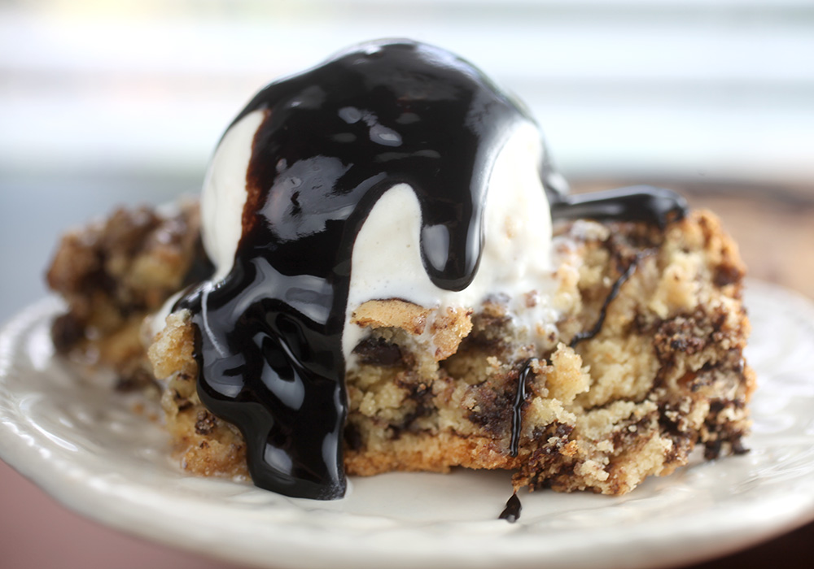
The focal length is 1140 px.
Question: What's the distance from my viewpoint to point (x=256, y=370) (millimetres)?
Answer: About 161 millimetres

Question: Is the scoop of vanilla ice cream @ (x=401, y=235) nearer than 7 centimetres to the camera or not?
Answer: Nope

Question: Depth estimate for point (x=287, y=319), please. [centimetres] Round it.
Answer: About 16 centimetres

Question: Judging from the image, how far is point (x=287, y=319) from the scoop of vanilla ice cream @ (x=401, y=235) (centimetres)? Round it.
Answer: About 2 centimetres

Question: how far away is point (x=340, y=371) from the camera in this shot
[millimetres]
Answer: About 163 millimetres

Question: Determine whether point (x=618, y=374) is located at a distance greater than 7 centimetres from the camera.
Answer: Yep

